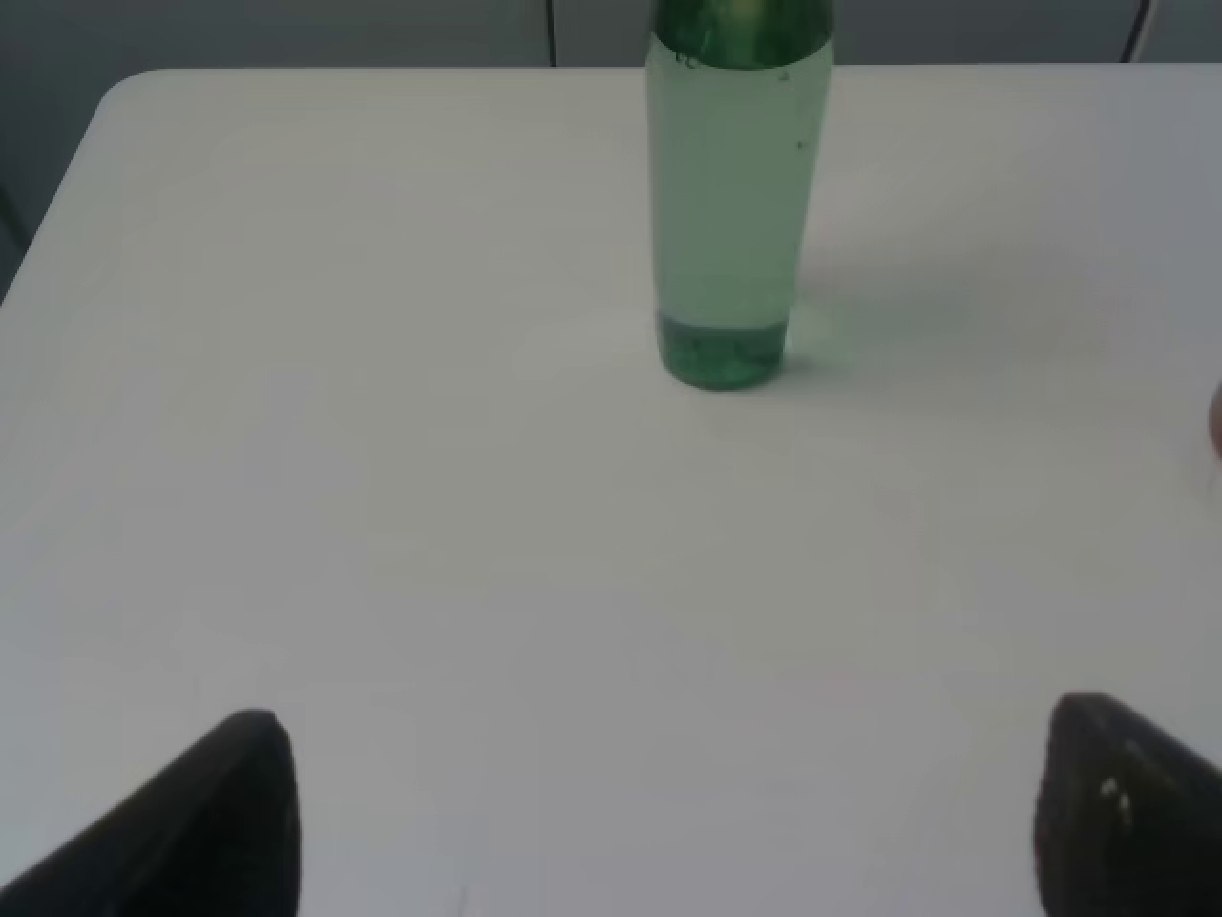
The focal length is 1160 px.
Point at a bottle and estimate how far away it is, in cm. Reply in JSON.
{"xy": [736, 213], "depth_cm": 40.5}
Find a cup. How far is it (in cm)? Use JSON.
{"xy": [1217, 419], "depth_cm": 43.9}
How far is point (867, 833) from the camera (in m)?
0.35
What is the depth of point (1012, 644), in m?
0.40
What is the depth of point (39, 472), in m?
0.46
